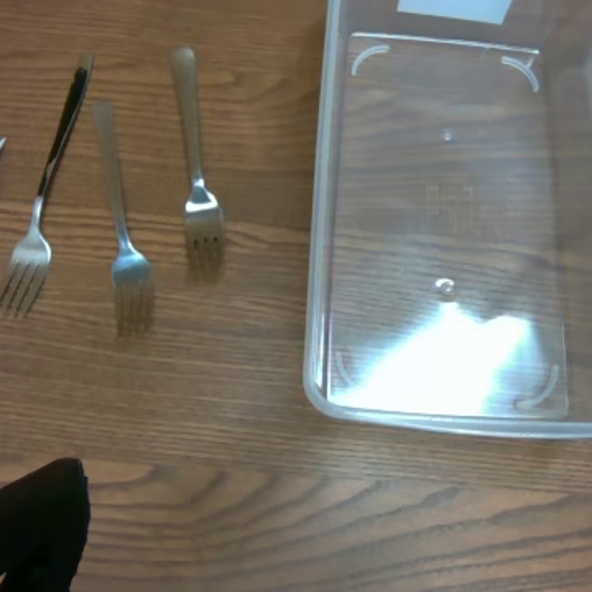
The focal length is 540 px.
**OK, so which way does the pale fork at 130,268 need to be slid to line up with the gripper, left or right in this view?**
Right

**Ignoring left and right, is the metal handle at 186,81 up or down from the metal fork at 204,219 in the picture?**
Up

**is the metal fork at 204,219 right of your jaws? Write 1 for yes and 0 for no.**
0

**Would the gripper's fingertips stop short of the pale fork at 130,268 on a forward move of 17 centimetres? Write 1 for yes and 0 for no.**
1

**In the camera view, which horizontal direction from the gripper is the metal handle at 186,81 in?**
Left

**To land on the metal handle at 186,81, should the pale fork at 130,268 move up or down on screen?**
Up

